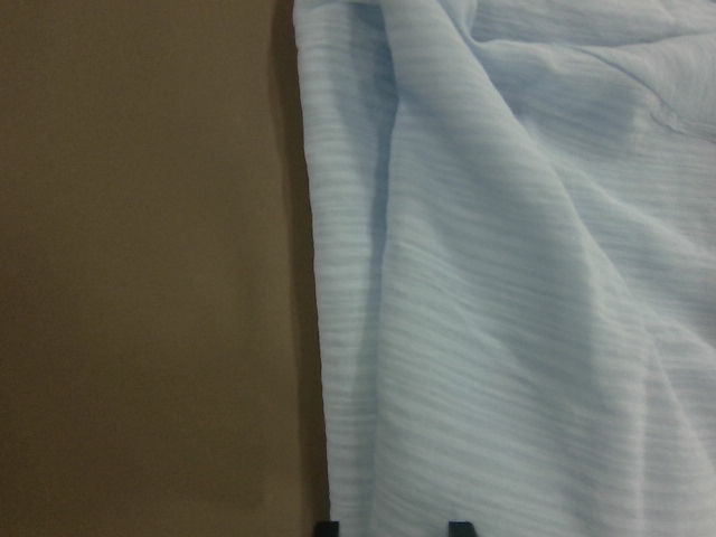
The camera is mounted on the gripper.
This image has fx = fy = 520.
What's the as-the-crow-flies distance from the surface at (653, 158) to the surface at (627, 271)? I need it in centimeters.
6.0 centimeters
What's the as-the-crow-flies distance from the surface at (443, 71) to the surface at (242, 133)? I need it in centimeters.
7.7 centimeters
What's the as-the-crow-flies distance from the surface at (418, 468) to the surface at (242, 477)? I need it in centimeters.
6.3 centimeters
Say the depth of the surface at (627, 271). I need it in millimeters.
226 millimeters
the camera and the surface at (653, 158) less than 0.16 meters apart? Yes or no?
No
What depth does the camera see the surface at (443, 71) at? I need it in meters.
0.182 meters
